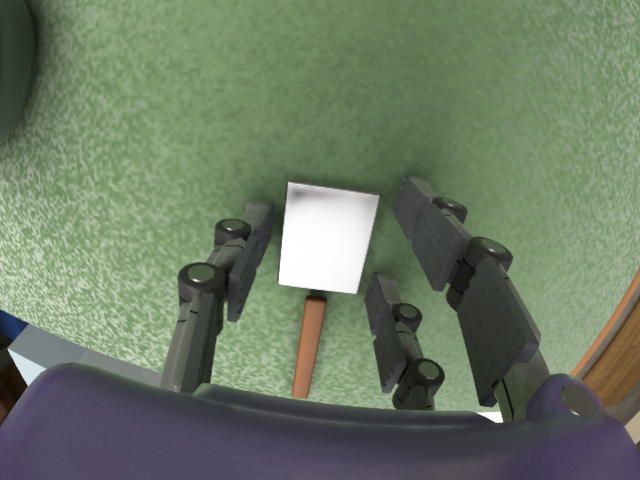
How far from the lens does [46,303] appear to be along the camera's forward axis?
0.649ft

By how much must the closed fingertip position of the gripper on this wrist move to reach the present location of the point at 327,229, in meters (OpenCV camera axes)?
(0.000, -0.010, 0.013)

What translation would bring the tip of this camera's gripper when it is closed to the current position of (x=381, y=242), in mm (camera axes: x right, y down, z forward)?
(28, -4, 20)

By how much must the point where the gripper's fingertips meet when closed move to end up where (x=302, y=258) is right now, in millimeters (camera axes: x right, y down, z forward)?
(-13, 4, 21)

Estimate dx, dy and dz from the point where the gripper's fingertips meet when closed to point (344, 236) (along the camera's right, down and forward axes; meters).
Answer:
(0.008, -0.007, 0.014)

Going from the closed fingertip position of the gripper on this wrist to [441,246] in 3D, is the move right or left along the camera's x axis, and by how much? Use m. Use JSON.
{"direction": "right", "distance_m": 0.035}

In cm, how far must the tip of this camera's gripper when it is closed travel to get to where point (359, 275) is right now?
3.3

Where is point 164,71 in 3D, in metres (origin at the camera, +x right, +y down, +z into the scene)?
(-0.073, -0.079, 0.129)

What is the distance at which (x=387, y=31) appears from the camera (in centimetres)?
12.1

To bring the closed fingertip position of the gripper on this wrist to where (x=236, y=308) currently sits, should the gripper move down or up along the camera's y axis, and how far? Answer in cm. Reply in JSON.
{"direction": "down", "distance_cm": 1.7}

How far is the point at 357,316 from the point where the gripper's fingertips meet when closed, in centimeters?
6.1

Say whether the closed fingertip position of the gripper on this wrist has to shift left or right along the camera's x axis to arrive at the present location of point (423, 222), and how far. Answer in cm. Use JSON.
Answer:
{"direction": "right", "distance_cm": 3.4}

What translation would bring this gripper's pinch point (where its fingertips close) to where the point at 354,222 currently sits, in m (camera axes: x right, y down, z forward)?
(0.013, -0.014, 0.010)

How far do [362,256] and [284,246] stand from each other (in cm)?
4.0

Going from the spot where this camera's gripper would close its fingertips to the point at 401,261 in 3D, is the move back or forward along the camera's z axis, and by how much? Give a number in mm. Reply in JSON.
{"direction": "forward", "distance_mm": 25}

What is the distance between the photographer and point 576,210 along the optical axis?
6.08 inches

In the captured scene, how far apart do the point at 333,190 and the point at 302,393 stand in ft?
0.484

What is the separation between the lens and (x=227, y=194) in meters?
0.157

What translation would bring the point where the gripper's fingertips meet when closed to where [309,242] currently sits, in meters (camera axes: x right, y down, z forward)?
(-0.009, -0.004, 0.016)
